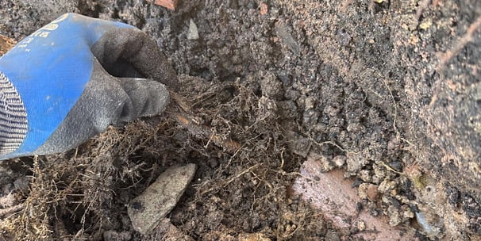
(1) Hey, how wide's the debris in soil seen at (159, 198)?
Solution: 27 mm
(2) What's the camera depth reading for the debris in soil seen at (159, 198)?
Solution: 530 mm
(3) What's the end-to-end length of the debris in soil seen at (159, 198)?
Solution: 70 mm
